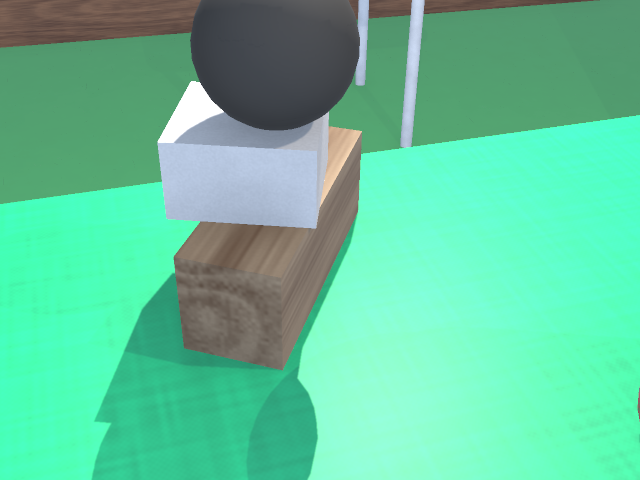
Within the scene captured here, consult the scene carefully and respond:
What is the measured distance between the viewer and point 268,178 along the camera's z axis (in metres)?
0.205

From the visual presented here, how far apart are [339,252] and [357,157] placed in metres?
0.032

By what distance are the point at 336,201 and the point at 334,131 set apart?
0.030 metres

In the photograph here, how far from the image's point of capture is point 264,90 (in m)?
0.185

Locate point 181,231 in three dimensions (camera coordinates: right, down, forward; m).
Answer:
(-0.047, -0.003, 0.267)

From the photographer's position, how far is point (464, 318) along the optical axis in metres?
0.232

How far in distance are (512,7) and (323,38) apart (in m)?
2.819

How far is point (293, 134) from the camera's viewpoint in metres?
0.207

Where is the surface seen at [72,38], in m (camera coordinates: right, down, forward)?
(-0.777, -0.632, 2.470)

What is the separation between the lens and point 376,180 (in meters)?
0.297

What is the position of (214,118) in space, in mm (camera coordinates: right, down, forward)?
(-29, -33, 214)

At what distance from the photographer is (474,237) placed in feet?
0.875

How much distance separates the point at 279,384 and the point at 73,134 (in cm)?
188.5

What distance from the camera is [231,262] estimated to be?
20.0 cm

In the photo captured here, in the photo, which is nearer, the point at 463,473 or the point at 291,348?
the point at 463,473

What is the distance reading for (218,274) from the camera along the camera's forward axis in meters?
0.201

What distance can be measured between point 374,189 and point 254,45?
120 mm

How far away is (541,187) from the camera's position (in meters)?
0.294

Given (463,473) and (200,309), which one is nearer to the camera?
(463,473)

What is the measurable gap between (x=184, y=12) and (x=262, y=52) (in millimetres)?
2469

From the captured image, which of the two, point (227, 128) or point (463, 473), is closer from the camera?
point (463, 473)
